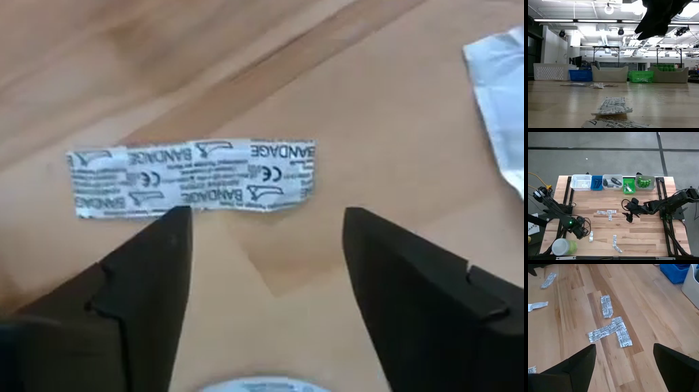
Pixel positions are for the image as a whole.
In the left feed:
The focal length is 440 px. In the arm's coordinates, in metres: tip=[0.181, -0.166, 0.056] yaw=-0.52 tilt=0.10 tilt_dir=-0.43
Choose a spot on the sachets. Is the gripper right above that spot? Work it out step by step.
Sachets: at (193, 176)
Where the gripper would land: (240, 156)
Offset right in the picture ≈ -0.016 m
Offset up in the picture ≈ -0.008 m
Picture right, in the arm's axes = (cos(yaw), sin(yaw)) = (cos(-0.52), sin(-0.52)) = (0.868, -0.497)
Picture up, in the arm's axes = (-sin(yaw), cos(yaw)) = (0.497, 0.868)
Move = offset right × picture right + offset up × picture up = -0.016 × (0.868, -0.497) + (-0.008) × (0.497, 0.868) = (-0.018, 0.001) m
New position = tip + move = (0.181, -0.166) + (-0.018, 0.001) = (0.163, -0.165) m
Distance to move = √((-0.018)² + 0.001²) = 0.018 m
Lined up (within 0.02 m)? 0.018 < 0.02, so yes
